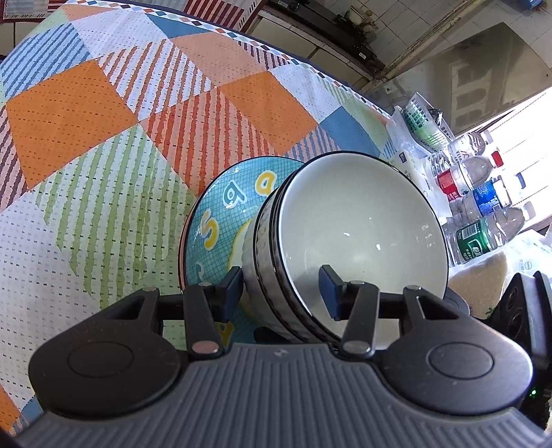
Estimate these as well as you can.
Report the depth value at the surface at 90,112. Measure in centimeters. Format: JSON
Answer:
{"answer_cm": 18.4}
Report the depth value at the surface at 384,135. Measure in centimeters. Format: JSON
Answer:
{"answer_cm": 51.9}
Report the depth value at the surface at 249,153. Measure in centimeters. Format: JSON
Answer:
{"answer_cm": 27.5}
Report the depth value at the surface at 437,71. Measure in centimeters. Format: JSON
Answer:
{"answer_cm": 78.8}
Report the depth value at the surface at 469,267. Measure in centimeters. Format: JSON
Answer:
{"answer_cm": 36.9}
Report the depth value at the surface at 329,178. Measure in centimeters. Format: JSON
Answer:
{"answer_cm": 14.2}
Please report the distance between the lens and the surface at 371,59. Measure in centimeters. Format: JSON
Answer:
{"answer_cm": 116.4}
how far between the surface at 469,267 and the surface at 329,178
Measure in centimeters. Format: JSON
Answer:
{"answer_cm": 41.0}
